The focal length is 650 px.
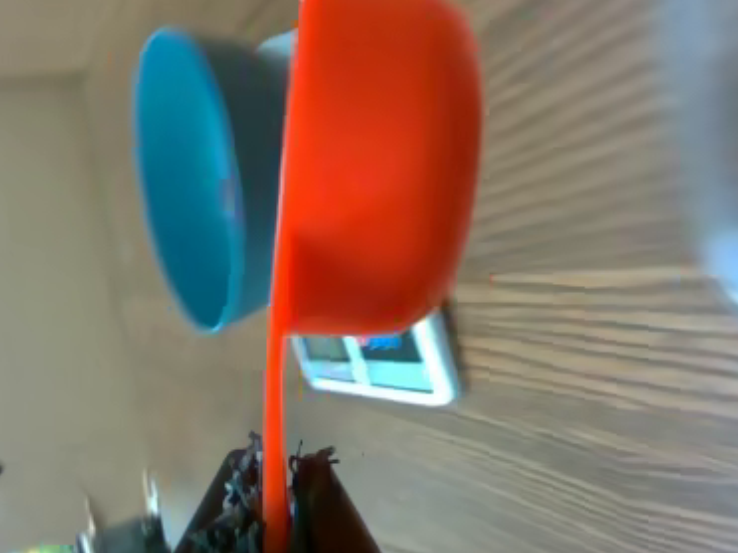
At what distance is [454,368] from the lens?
0.338 metres

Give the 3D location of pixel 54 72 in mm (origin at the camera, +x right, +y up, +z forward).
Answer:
(-500, 325, 961)

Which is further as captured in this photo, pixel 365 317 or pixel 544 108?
pixel 544 108

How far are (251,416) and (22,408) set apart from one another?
0.577 meters

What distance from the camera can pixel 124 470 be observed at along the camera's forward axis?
1073 mm

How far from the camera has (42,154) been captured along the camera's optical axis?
1007 mm

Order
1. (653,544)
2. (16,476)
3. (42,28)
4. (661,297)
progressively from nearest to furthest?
1. (661,297)
2. (653,544)
3. (42,28)
4. (16,476)

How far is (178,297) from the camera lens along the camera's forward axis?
393 millimetres

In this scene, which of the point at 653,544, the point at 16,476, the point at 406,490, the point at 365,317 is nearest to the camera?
the point at 365,317

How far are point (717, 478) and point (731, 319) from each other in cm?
5.8

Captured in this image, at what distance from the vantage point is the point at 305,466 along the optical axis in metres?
0.087

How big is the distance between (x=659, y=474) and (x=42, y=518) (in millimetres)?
1018

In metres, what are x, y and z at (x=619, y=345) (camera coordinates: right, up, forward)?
(0.095, -0.026, 0.260)

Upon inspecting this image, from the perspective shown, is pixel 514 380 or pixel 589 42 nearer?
pixel 589 42

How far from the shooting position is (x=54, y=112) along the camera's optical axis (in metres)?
1.016

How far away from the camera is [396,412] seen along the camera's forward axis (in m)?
0.402

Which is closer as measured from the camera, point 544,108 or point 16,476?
point 544,108

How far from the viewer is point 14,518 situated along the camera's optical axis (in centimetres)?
96.9

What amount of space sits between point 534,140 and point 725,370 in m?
0.110

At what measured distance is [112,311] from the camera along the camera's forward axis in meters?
1.073

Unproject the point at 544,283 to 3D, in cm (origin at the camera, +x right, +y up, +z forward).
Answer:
(7.3, -0.3, 28.6)

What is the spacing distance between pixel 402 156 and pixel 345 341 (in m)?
0.309

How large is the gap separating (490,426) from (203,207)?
0.752 ft
